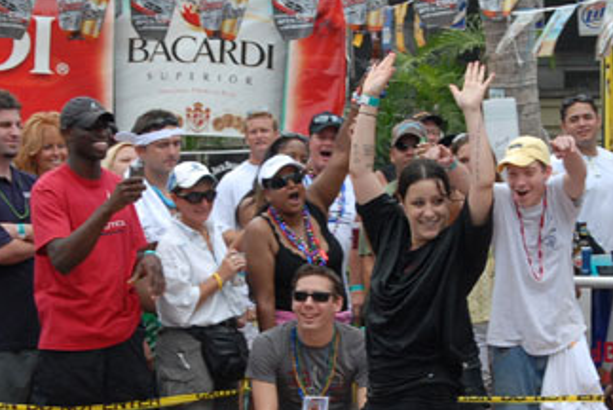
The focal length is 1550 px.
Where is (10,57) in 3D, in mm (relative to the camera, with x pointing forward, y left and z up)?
(16572, 3130, 1551)

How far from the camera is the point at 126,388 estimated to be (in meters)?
8.14

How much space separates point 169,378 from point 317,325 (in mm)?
963

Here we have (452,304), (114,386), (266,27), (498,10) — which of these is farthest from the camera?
(266,27)

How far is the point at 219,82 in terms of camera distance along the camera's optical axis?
54.6ft

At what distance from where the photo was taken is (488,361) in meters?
9.15

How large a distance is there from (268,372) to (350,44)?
352 inches

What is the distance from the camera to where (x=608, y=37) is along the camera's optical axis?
1391 centimetres

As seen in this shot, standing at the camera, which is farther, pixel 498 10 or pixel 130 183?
pixel 498 10

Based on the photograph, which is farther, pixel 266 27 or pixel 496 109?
pixel 266 27

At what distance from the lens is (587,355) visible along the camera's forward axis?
27.7 ft

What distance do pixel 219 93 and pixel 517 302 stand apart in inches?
344

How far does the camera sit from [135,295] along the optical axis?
8311 mm

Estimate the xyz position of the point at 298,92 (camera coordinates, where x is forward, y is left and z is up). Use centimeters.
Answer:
(1631, 8, 118)

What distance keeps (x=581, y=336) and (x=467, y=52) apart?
484 inches

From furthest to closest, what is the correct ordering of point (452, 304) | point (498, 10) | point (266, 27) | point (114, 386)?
point (266, 27)
point (498, 10)
point (114, 386)
point (452, 304)

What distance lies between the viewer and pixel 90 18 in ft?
48.5

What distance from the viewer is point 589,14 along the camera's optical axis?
1501cm

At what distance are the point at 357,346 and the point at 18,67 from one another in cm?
922

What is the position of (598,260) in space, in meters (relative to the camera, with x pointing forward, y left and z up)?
(9.69, -1.84, -0.35)

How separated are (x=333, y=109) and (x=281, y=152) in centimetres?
659

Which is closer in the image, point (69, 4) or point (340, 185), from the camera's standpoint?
point (340, 185)

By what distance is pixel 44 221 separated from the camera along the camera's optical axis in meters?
8.02
